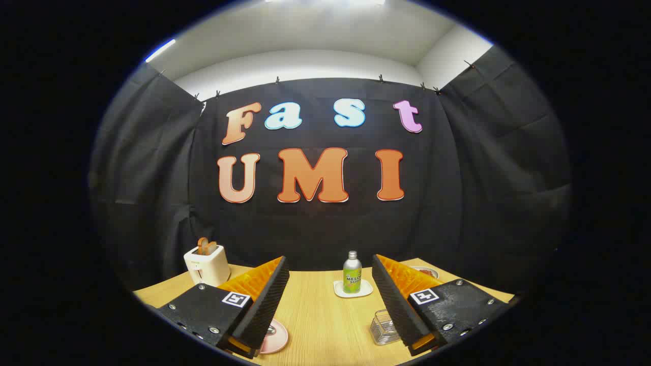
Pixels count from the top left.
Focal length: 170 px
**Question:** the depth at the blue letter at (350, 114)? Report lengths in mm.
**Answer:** ~906mm

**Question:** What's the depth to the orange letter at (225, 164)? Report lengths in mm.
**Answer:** ~852mm

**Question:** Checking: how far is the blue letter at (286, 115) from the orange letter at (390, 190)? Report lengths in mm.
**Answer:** ~792mm

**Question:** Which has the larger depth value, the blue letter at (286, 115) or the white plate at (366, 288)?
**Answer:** the blue letter

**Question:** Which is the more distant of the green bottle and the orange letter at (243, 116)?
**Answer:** the orange letter

